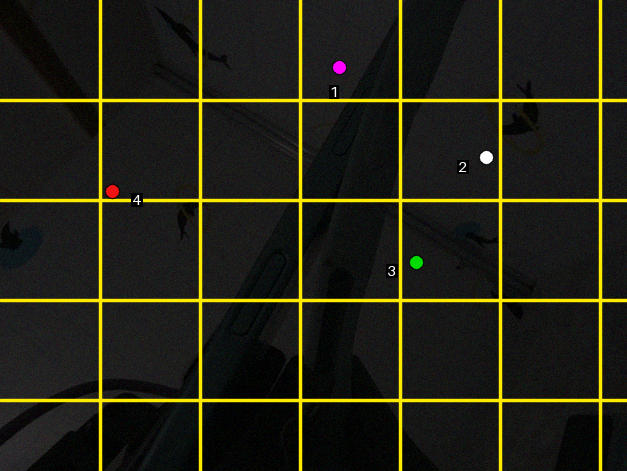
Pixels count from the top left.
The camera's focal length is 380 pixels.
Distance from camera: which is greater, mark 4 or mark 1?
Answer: When mark 4 and mark 1 are compared by camera distance, the farther is mark 4.
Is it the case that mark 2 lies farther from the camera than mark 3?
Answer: No.
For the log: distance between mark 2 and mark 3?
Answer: The straight-line distance between mark 2 and mark 3 is 284 mm.
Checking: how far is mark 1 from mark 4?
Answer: The straight-line distance between mark 1 and mark 4 is 526 mm.
